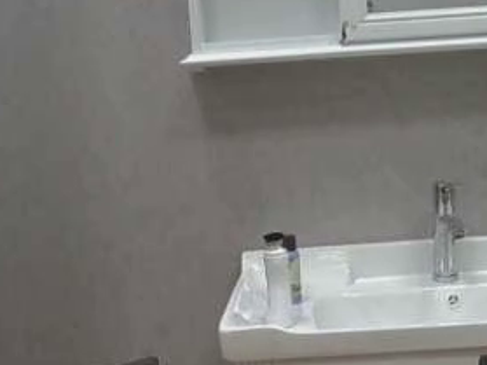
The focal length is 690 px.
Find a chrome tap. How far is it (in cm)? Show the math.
Pixel: (447, 224)
Opposite edges: (448, 182), (448, 282)
Apparent size = 282 - 182 = 100 px
Physical size ≈ 19.1 cm
Distance = focal length × physical size / apparent size = 690 × 19.1 / 100 = 131.8 cm
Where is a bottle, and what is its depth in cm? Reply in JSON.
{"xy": [276, 259], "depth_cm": 103.4}
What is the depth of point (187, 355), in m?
1.41
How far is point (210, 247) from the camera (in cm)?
138.2
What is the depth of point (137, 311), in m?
1.40
